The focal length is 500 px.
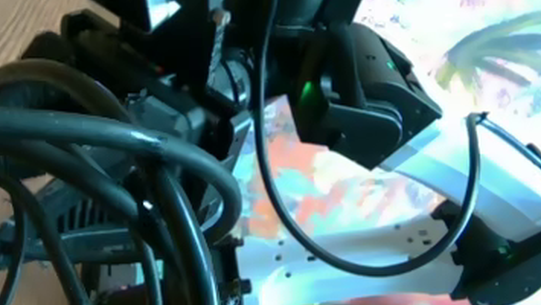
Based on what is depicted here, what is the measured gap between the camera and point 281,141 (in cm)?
109.7

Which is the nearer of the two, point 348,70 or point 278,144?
point 348,70

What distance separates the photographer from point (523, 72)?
1095mm

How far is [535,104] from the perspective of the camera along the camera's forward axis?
115.2 cm

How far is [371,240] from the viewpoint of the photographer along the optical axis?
460mm

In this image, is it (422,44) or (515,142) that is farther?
(422,44)

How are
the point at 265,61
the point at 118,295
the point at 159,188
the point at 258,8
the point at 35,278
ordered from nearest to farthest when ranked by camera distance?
the point at 159,188
the point at 258,8
the point at 265,61
the point at 35,278
the point at 118,295

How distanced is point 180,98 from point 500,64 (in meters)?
1.02

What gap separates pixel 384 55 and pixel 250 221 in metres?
0.94

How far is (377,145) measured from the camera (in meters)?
0.31

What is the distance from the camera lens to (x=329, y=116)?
0.28 metres

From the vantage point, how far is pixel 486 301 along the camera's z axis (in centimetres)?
45.4

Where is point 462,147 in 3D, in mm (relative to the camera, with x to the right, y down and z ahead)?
(131, -4, 356)

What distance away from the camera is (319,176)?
3.848 feet

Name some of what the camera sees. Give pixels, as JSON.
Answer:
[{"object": "cables", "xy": [34, 147]}]

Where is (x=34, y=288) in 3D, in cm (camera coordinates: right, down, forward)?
(-21.2, 12.3, 42.2)

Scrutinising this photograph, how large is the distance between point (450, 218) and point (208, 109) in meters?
0.32

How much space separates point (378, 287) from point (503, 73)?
0.80 meters
